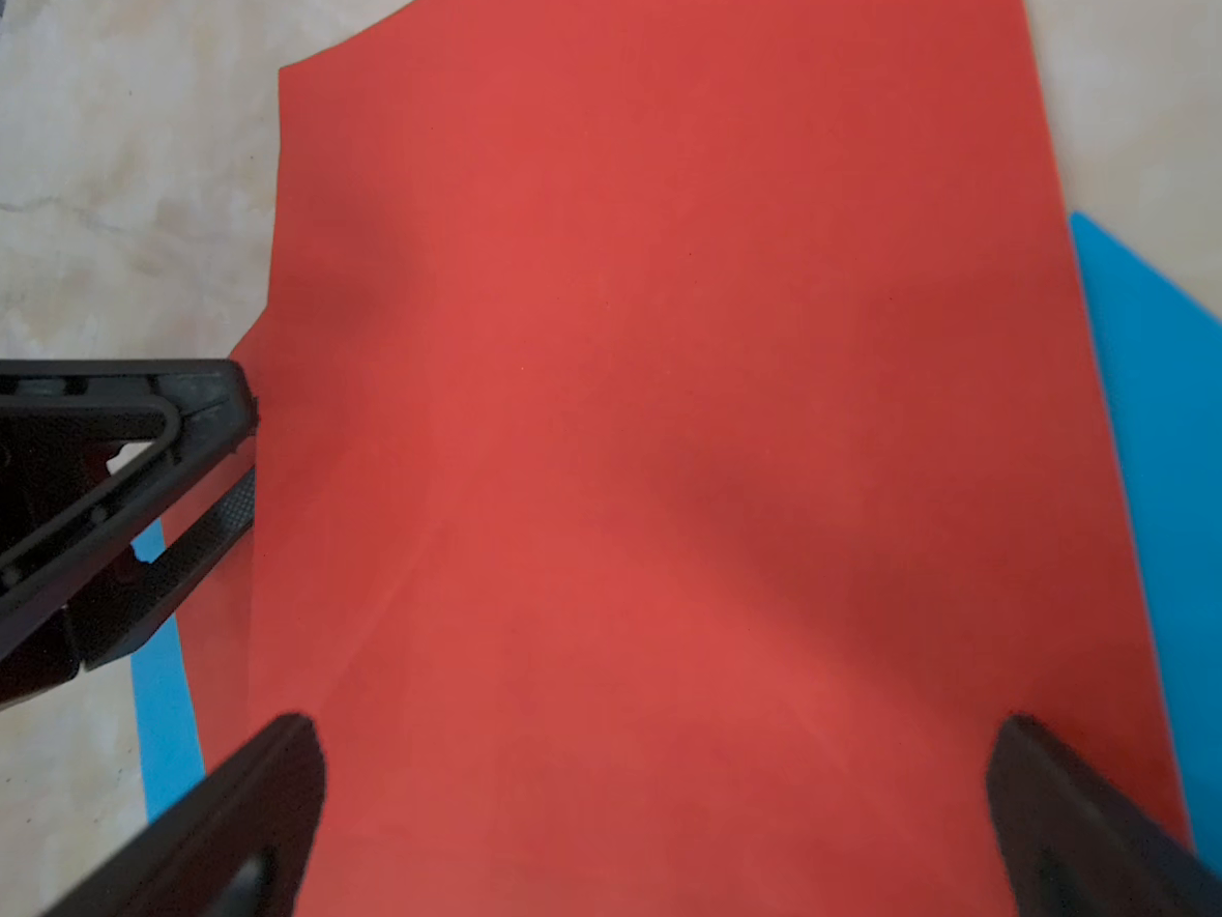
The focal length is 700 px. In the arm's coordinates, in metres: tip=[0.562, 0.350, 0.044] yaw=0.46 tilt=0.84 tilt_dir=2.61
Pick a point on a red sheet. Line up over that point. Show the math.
Red sheet: at (694, 509)
Where the gripper would land: (734, 734)
Error right in the picture ≈ -0.007 m
Error up in the picture ≈ 0.034 m
Picture right, in the arm's axes = (cos(yaw), sin(yaw)) = (cos(0.46), sin(0.46)) = (0.896, 0.444)
Picture up, in the arm's axes = (-sin(yaw), cos(yaw)) = (-0.444, 0.896)
Move = error right × picture right + error up × picture up = -0.007 × (0.896, 0.444) + 0.034 × (-0.444, 0.896) = (-0.021, 0.027) m
New position = tip + move = (0.562, 0.350) + (-0.021, 0.027) = (0.541, 0.377) m
Length of the move = √((-0.021)² + 0.027²) = 0.034 m
Lined up before moving (within 0.02 m)? 0.034 ≥ 0.02, so no
